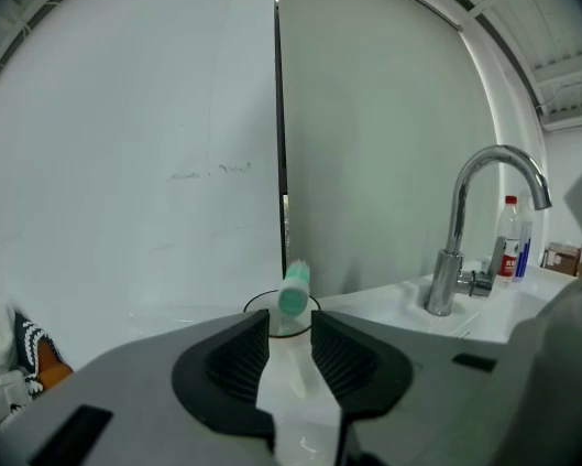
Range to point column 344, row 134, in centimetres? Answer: 37.9 centimetres
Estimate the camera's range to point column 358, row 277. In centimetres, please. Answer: 43.5 centimetres
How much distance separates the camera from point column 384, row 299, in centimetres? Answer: 24.6 centimetres
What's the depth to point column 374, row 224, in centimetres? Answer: 42.1 centimetres
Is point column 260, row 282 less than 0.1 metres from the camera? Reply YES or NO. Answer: NO
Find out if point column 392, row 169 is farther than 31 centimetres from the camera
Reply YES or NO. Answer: YES
